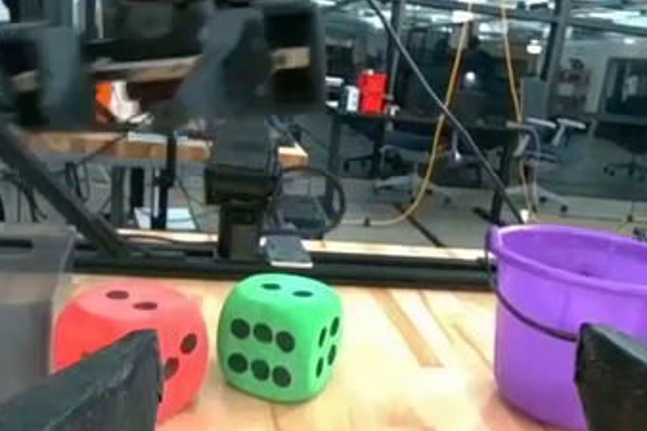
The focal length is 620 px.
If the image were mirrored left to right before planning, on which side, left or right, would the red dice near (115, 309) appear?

Right

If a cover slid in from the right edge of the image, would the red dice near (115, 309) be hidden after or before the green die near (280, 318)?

After

